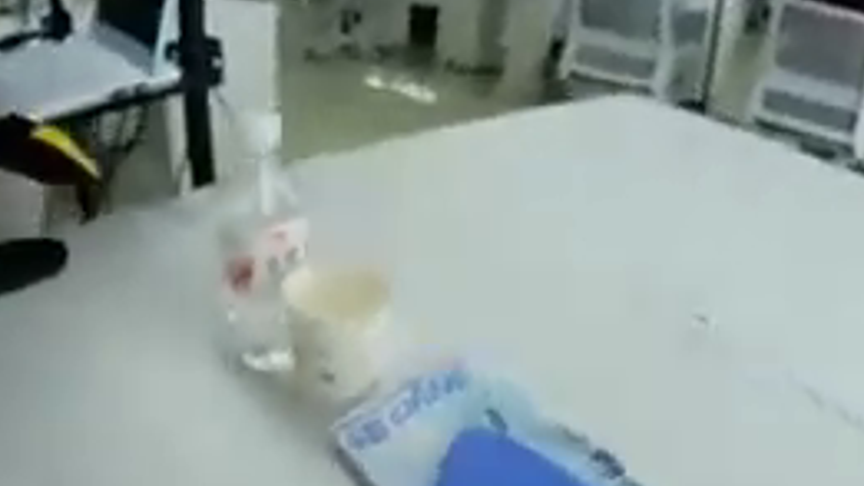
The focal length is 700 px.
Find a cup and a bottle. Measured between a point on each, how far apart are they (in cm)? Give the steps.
Cup: pixel (339, 309), depth ≈ 42.2 cm
Bottle: pixel (263, 219), depth ≈ 41.6 cm
Gap in the image plane ≈ 7.4 cm
Depth gap = 42.2 − 41.6 = 0.6 cm
Distance = √(gap in the image plane² + depth gap²) = √(7.4² + 0.6²) = 7.4 cm
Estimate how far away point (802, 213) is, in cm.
82.1
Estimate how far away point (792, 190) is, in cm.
88.9
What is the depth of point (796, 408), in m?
0.480
